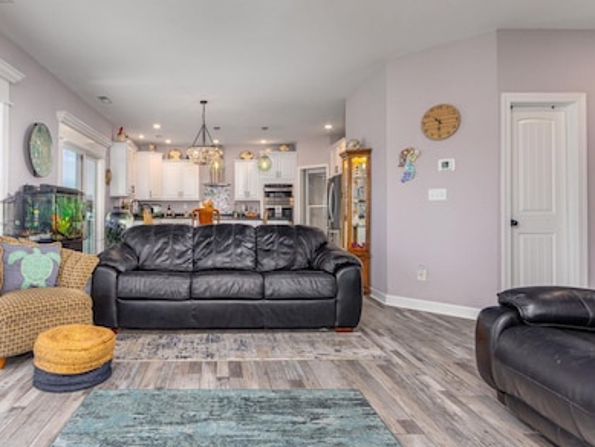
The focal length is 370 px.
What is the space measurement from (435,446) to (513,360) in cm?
52

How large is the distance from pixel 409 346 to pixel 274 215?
18.3 feet

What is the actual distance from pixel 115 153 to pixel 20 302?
4841mm

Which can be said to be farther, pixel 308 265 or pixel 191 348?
pixel 308 265

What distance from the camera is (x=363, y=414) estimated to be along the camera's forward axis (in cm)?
198

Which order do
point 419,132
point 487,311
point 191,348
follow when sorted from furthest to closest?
1. point 419,132
2. point 191,348
3. point 487,311

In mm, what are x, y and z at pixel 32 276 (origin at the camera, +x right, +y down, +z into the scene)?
(-1899, 382, 2361)

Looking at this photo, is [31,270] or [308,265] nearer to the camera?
[31,270]

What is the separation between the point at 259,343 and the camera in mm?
2937

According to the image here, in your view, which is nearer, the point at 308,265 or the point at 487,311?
the point at 487,311

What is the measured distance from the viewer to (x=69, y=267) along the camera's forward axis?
259 cm

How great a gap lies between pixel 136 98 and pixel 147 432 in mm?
4660

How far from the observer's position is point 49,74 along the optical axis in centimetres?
383

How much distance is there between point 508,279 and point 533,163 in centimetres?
114

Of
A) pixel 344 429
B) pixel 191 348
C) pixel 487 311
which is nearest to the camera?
pixel 344 429

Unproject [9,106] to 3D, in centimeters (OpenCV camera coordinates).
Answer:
(-274, -112, 303)

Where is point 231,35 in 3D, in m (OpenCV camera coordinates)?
(-0.64, -1.75, 3.35)

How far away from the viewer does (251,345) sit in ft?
9.48

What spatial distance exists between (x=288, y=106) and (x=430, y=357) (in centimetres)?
421

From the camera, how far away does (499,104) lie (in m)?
3.91

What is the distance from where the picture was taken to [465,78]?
4.02 m

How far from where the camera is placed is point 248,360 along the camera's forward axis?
2574 millimetres

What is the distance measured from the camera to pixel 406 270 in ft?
14.4
